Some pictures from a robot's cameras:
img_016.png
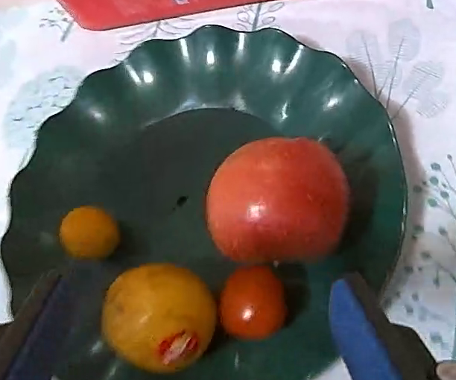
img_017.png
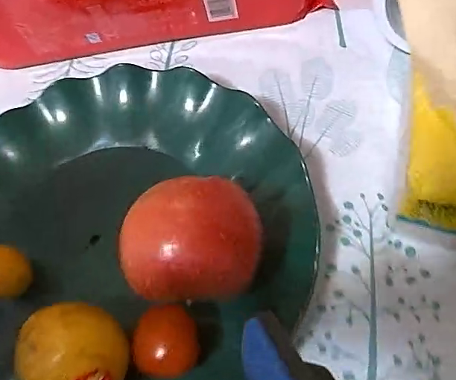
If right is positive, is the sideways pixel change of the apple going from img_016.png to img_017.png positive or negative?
negative
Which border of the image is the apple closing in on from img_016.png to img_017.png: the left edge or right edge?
left edge
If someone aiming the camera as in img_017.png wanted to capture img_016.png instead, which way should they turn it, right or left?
left
